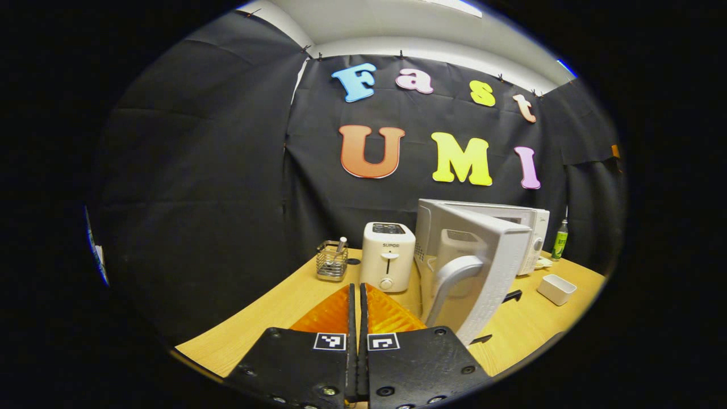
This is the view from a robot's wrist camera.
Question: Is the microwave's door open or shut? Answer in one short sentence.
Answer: The microwave's door is open.

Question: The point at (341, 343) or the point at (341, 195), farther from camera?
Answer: the point at (341, 195)

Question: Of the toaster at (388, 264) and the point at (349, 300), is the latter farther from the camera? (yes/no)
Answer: no

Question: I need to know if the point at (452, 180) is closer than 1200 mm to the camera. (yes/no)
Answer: yes

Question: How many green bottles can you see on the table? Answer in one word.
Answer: One

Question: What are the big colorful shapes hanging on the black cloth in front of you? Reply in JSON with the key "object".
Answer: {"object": "letters"}

